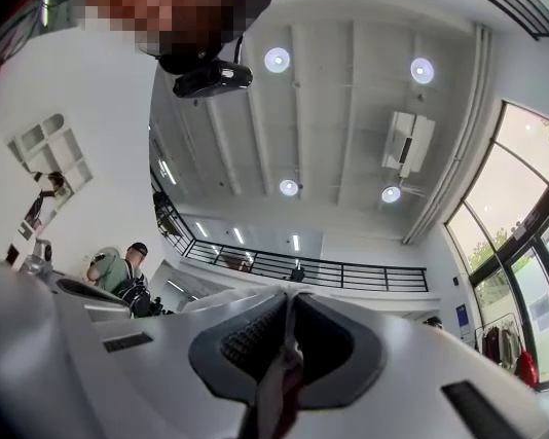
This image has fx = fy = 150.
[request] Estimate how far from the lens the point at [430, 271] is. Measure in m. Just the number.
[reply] 3.29
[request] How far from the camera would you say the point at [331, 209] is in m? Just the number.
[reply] 5.88
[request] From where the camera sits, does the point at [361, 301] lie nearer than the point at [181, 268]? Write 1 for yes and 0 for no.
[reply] 1
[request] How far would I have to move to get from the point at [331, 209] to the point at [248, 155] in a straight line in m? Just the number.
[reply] 3.82
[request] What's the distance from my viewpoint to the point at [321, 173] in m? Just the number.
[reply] 5.18
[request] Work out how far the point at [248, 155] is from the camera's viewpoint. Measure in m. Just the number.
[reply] 5.56
